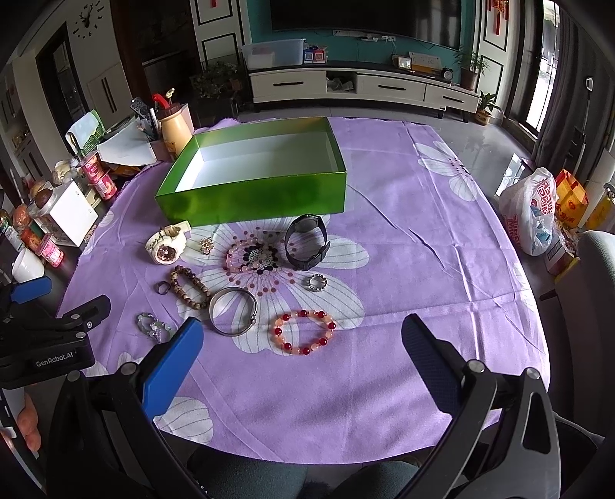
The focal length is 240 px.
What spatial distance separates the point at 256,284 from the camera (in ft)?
0.919

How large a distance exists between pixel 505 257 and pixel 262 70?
1931 millimetres

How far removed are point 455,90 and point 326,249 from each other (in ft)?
7.158

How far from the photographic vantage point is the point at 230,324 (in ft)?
0.819

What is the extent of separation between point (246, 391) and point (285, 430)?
56 millimetres

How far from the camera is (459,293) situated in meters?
0.249

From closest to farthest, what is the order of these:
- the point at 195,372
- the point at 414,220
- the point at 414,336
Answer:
the point at 414,336, the point at 195,372, the point at 414,220

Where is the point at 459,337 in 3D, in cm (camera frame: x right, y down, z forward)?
(17.9, 10.1, 21.6)

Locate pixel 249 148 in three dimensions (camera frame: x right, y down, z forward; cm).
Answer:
(-11.3, -21.0, 44.9)

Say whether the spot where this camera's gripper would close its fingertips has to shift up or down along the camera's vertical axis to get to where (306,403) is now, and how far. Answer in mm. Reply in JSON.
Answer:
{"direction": "down", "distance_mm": 112}

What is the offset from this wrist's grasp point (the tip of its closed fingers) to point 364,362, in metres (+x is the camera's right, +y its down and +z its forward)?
(0.060, 0.078, 0.087)

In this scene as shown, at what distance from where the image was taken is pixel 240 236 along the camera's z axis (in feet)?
1.072

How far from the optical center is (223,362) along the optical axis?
0.222 meters

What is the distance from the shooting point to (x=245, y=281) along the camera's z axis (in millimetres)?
283

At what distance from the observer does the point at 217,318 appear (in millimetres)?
255

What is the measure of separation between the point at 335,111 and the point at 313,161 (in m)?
1.559

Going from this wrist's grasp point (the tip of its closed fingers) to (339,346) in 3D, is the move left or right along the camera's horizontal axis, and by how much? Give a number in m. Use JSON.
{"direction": "right", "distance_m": 0.036}

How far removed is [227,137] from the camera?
42.4cm

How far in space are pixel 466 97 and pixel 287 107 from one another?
1.646 metres

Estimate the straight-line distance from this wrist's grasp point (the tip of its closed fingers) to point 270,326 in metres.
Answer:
0.132

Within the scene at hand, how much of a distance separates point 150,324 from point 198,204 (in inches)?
7.01

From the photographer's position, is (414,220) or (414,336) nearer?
(414,336)

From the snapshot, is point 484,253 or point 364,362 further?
point 484,253

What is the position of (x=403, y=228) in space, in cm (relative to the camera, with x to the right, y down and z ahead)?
(14.3, -3.0, 31.8)

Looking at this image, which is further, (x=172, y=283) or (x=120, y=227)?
(x=120, y=227)

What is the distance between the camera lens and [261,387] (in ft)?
0.675

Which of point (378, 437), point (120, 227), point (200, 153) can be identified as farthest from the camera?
point (200, 153)
